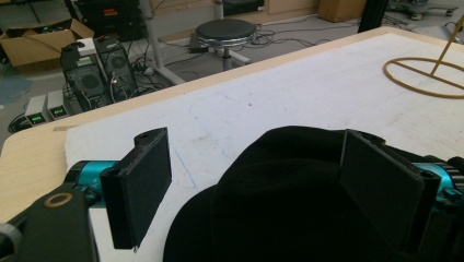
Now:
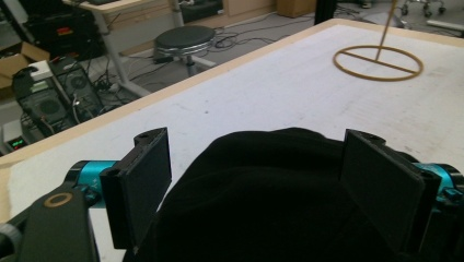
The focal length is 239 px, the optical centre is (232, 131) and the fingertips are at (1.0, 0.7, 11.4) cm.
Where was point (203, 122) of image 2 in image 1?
[246, 114]
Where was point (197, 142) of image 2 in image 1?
[240, 132]
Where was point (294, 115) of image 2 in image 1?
[340, 119]
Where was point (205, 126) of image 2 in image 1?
[248, 117]
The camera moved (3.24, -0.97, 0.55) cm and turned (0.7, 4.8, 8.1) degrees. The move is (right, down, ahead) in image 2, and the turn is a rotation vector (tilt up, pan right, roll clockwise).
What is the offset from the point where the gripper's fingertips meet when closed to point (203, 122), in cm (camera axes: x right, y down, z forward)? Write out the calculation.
Match in image 1: (246, 114)
Lens distortion: small
Corrected for the turn = (246, 114) rotated by (-0.7, -4.8, -8.1) degrees = (224, 117)
Parallax in x = 224 - 203 = 21 px
Pixels from centre = 224 - 232 = -8 px
Depth = (focal length * move right - pixels from centre * move ahead) / parallax = (239 * 3.24 - (-8) * 0.55) / 21 = (774.36 - (-4.4)) / 21 = 778.76 / 21 = 37.1 cm
Right of the camera = (x - centre x) * depth / focal length = (203 - 232) * 37.1 / 239 = -4.5 cm
Down from the camera = (y - centre y) * depth / focal length = (122 - 131) * 37.1 / 239 = -1.4 cm
Offset = (right, down, depth) - fingertips = (-4.5, -1.4, 37.1) - (1.0, 0.7, 11.4) = (-5.5, -2.1, 25.7) cm
Between the fingers? no
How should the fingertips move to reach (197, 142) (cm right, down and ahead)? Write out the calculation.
Match in image 1: (240, 132)
Lens distortion: small
Corrected for the turn = (240, 132) rotated by (-0.7, -4.8, -8.1) degrees = (220, 135)
Parallax in x = 220 - 197 = 23 px
Pixels from centre = 220 - 232 = -12 px
Depth = (focal length * move right - pixels from centre * move ahead) / parallax = (239 * 3.24 - (-12) * 0.55) / 23 = (774.36 - (-6.6)) / 23 = 780.96 / 23 = 34.0 cm
Right of the camera = (x - centre x) * depth / focal length = (197 - 232) * 34.0 / 239 = -5.0 cm
Down from the camera = (y - centre y) * depth / focal length = (142 - 131) * 34.0 / 239 = 1.6 cm
Offset = (right, down, depth) - fingertips = (-5.0, 1.6, 34.0) - (1.0, 0.7, 11.4) = (-6.0, 0.9, 22.6) cm
Between the fingers? no
